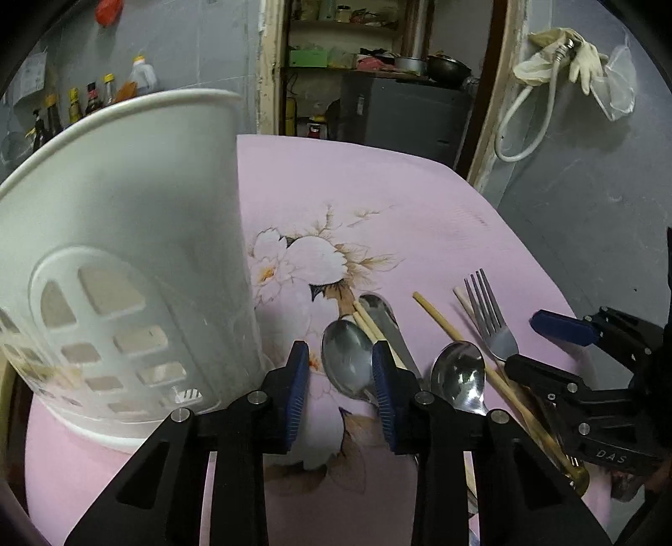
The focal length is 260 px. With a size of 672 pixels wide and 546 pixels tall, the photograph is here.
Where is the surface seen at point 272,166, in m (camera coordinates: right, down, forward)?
(-0.081, -0.146, 0.292)

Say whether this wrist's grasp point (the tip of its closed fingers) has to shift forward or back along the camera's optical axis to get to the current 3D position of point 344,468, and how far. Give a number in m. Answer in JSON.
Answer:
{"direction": "back", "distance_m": 0.029}

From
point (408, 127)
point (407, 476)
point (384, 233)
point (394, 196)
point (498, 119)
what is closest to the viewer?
point (407, 476)

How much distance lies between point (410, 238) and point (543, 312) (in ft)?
0.436

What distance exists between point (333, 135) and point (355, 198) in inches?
57.30

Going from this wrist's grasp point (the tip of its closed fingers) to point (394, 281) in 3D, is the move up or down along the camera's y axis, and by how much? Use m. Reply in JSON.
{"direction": "up", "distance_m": 0.036}

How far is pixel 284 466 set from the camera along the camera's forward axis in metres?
0.097

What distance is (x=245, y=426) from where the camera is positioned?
0.065 metres

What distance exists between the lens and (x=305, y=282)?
177 mm

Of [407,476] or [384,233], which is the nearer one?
[407,476]

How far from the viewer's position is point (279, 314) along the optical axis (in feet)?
0.516

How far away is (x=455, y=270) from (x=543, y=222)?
0.710 metres

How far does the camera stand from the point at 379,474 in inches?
3.98

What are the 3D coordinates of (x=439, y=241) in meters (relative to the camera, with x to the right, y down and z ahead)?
(0.095, -0.039, 0.225)

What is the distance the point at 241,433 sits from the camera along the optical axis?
6.2 cm

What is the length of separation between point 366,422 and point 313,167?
283 mm

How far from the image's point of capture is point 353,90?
979 millimetres

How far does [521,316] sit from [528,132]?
0.829 meters

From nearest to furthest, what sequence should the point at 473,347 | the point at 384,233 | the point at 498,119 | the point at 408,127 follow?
1. the point at 473,347
2. the point at 384,233
3. the point at 498,119
4. the point at 408,127

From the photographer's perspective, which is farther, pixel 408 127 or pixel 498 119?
pixel 408 127

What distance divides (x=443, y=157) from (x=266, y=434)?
1307 mm

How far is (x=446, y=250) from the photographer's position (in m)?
0.218

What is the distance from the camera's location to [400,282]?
0.189 meters

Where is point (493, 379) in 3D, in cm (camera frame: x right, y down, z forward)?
(9.9, 6.1, 13.5)

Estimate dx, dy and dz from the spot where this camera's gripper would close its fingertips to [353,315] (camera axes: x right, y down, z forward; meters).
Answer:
(0.011, -0.014, 0.035)

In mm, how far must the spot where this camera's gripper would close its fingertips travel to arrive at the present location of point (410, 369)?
48

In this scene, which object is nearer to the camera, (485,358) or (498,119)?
(485,358)
